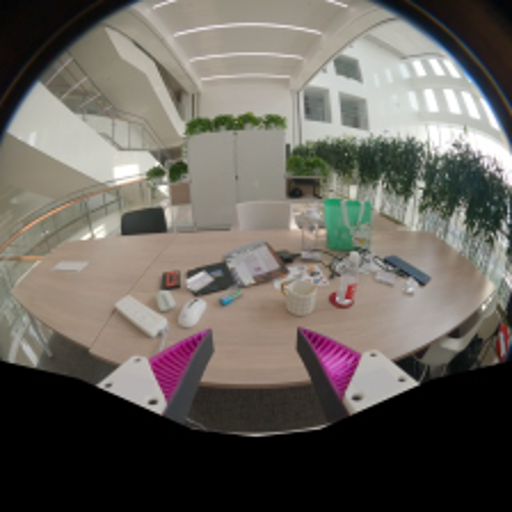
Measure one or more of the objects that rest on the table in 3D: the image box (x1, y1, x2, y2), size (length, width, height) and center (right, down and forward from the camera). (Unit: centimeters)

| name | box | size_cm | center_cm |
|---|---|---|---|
| white computer mouse | [178, 297, 206, 327] | [9.9, 5.3, 4.0] | [-18.6, 16.9, 55.1] |

